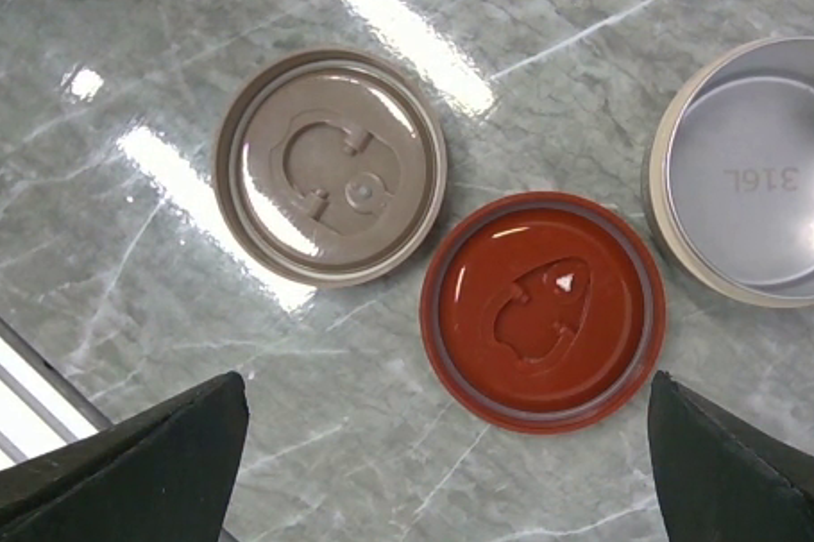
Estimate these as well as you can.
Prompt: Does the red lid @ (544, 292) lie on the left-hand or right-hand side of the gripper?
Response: For the red lid @ (544, 292), it's right.

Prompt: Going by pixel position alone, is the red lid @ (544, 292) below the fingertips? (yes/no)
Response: No.

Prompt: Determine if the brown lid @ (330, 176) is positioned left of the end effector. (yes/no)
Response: yes

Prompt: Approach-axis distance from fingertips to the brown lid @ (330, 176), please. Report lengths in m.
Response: It's 0.196 m.

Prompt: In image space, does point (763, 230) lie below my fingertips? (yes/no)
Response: No.

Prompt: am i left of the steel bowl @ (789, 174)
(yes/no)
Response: yes

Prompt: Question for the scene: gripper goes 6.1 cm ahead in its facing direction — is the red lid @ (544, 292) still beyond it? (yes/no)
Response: yes

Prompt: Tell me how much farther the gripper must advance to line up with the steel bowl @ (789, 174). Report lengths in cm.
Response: The steel bowl @ (789, 174): 18.3 cm.

